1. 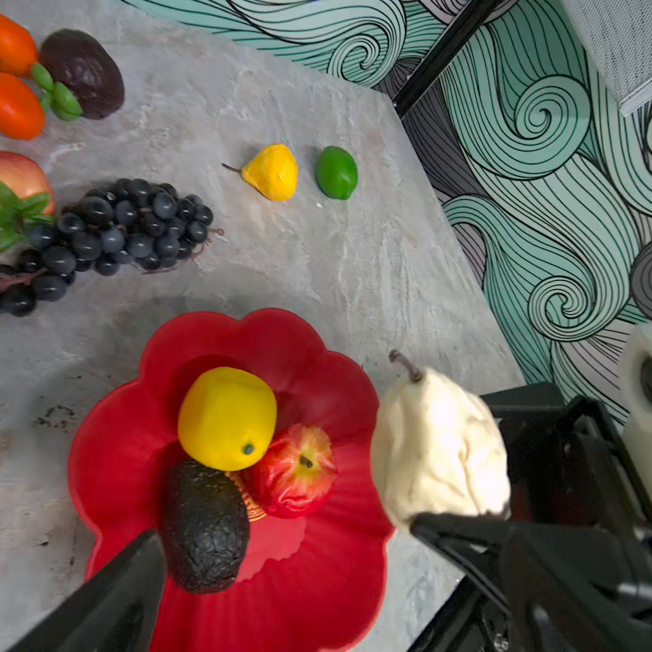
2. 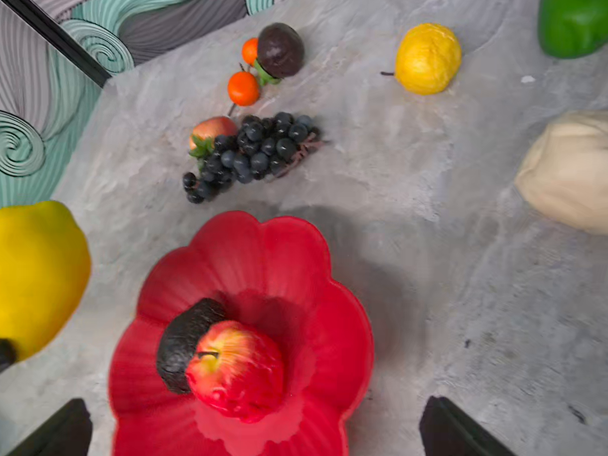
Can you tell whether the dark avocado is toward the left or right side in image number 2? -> left
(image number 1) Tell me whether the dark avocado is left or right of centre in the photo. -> left
